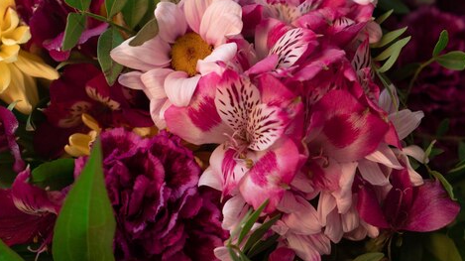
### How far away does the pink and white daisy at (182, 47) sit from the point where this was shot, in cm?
about 39.1cm

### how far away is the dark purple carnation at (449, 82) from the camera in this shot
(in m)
about 0.462m

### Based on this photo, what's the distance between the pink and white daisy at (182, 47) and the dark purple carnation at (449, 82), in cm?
about 14.1cm

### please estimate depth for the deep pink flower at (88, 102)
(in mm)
about 407mm

